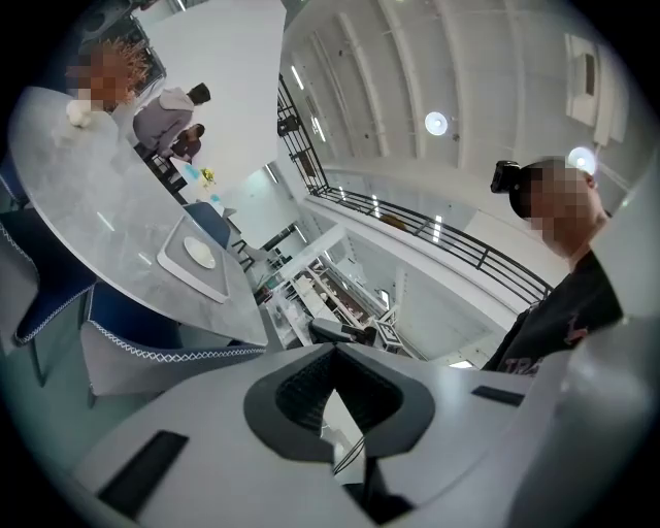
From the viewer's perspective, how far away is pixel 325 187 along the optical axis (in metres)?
5.302

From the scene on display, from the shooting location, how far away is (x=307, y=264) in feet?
11.071

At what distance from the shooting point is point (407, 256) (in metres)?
2.366

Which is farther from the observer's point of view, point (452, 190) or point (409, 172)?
point (409, 172)

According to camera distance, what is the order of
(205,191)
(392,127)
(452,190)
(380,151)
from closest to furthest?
1. (205,191)
2. (452,190)
3. (392,127)
4. (380,151)

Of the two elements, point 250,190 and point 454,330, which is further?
point 250,190

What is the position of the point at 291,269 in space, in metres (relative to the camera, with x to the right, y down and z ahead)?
(-0.850, 0.063, 3.176)

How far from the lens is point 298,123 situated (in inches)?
151.32

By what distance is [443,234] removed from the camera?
2.577m

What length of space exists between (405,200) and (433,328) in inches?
167.07

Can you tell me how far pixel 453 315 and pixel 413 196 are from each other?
13.035 ft

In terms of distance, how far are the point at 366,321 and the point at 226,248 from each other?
7.576 feet

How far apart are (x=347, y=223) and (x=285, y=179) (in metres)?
2.726

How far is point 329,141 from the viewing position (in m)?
5.842

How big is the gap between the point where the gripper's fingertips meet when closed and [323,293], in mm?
2868

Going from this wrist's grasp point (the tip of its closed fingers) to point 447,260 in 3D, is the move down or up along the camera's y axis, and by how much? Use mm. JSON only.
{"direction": "up", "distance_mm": 146}

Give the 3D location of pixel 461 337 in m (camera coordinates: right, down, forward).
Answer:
(2.777, 1.533, 2.627)

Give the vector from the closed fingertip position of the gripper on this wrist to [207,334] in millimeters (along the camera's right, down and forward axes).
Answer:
(-327, 121, 209)

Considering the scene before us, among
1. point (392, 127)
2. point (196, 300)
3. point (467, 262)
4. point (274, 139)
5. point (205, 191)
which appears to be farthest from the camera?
point (392, 127)

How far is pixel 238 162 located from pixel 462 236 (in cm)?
437.8

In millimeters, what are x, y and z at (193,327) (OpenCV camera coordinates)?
(-332, 146, 287)

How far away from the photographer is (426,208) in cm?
461.8

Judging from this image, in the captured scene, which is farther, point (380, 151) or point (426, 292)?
point (380, 151)

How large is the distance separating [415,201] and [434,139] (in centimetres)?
209.0

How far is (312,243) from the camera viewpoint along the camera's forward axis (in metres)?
3.430

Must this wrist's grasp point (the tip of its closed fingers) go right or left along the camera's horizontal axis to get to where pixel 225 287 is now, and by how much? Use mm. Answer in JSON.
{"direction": "left", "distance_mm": 402}

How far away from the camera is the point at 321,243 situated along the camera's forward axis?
339.8 centimetres
